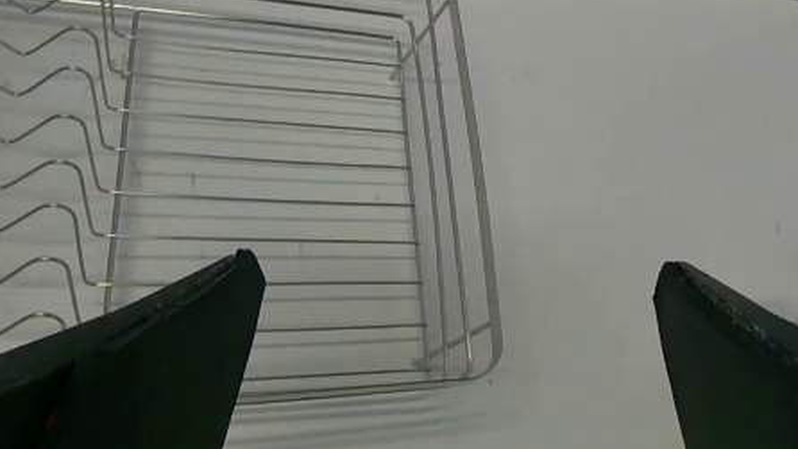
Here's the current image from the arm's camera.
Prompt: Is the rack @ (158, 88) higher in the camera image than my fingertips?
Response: yes

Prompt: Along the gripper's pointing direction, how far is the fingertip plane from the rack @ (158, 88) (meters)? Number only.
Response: 0.292

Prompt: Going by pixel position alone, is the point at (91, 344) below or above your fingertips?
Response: below

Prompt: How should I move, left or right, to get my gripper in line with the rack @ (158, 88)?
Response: left

